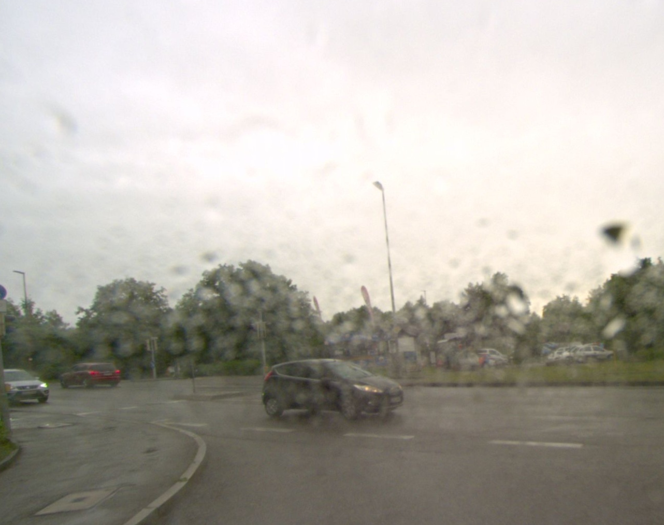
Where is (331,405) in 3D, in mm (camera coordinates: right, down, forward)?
(10, 3387, 11155)

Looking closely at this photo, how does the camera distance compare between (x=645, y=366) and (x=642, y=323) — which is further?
(x=642, y=323)

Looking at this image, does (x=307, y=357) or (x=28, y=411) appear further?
(x=307, y=357)

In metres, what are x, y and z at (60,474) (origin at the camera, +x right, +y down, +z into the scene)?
(-3.88, 3.17, 7.64)

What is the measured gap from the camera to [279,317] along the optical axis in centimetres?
5610

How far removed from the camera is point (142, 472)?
23.5 ft

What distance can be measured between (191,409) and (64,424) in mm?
3457

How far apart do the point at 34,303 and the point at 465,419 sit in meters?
10.9

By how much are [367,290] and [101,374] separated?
702 inches

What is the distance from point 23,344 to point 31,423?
40418mm

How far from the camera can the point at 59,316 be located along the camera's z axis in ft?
184

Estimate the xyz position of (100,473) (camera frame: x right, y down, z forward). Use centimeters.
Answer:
(-326, 310, 740)

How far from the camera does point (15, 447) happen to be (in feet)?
36.2

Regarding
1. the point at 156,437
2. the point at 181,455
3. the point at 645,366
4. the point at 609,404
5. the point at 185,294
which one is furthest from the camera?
the point at 185,294

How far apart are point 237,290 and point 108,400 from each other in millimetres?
35888

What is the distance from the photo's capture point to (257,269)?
58.1 meters

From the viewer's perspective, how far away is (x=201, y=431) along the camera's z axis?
1171 cm

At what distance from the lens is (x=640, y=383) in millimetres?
14622

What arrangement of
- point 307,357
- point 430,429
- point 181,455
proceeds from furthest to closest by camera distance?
point 307,357
point 430,429
point 181,455

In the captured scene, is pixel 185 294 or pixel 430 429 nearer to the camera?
pixel 430 429

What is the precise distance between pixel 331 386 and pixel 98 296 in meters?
64.9

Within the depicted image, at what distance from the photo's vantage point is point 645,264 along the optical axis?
39.2m

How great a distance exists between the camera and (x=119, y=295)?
67.7 m
